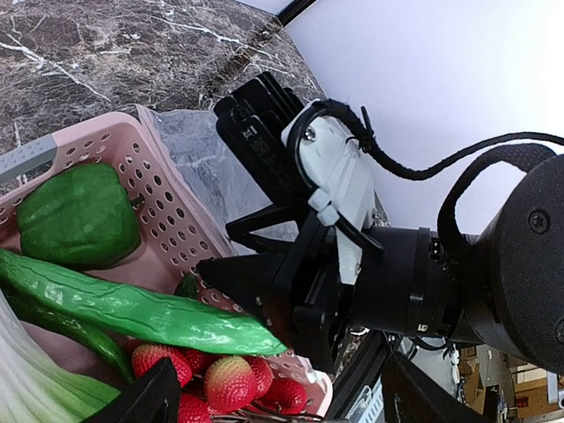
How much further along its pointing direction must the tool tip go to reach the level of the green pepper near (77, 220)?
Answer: around 83 millimetres
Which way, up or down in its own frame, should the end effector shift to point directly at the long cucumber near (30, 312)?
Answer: down
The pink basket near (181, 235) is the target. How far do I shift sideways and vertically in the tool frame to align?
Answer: 77 millimetres to the left / 23 millimetres down
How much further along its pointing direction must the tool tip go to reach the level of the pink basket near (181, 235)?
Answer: around 140 millimetres
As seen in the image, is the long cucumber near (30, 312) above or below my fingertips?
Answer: above
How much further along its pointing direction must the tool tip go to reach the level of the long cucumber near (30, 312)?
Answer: around 41 millimetres
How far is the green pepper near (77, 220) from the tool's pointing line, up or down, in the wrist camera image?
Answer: 16 millimetres up
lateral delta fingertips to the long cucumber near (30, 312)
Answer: 160 millimetres to the left
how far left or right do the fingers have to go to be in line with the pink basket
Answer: 77 millimetres to the left
